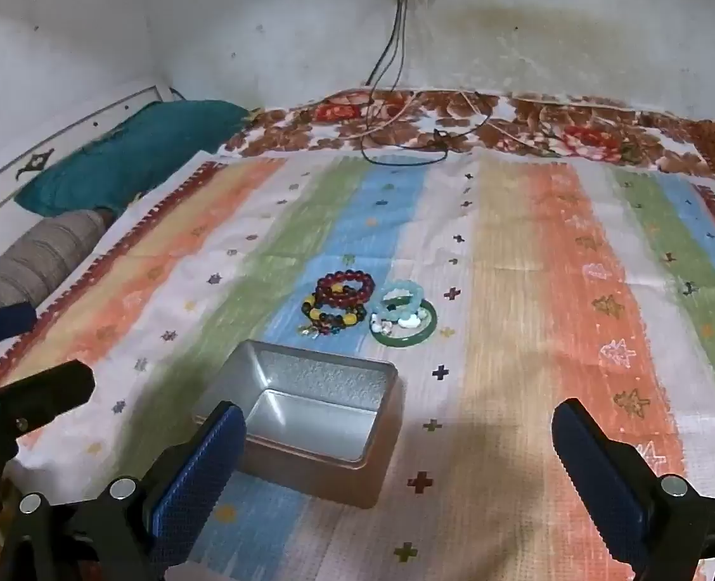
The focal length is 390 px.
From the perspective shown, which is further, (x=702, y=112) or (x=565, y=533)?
(x=702, y=112)

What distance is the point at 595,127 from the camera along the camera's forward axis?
76.7 centimetres

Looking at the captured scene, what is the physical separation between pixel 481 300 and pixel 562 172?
1.459 feet

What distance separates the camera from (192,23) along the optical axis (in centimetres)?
102.1

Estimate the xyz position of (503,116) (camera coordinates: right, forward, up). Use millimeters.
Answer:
(353, 857, 441)

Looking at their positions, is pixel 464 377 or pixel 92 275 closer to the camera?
pixel 464 377

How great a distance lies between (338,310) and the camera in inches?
17.75

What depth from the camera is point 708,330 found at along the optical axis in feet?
1.048

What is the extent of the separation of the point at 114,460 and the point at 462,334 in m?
0.378

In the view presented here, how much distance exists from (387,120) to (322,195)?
413 millimetres

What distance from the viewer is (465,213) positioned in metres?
0.575

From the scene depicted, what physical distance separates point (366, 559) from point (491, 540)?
87mm

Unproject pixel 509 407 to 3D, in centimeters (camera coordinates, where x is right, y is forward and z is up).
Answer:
(12.9, 30.6, -10.1)

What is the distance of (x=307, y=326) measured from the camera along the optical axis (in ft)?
1.423

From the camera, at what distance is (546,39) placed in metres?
0.783

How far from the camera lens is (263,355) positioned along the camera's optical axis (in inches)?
13.17

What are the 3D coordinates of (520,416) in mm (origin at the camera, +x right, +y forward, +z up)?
(136, 297, -107)

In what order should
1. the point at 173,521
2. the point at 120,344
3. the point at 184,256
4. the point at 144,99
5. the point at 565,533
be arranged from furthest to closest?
1. the point at 144,99
2. the point at 184,256
3. the point at 120,344
4. the point at 565,533
5. the point at 173,521

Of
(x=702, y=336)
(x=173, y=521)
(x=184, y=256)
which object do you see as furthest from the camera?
(x=184, y=256)

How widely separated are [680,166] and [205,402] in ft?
3.309

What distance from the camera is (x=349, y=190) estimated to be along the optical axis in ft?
2.283

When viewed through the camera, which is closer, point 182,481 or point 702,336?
point 182,481

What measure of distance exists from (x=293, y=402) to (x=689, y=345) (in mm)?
426
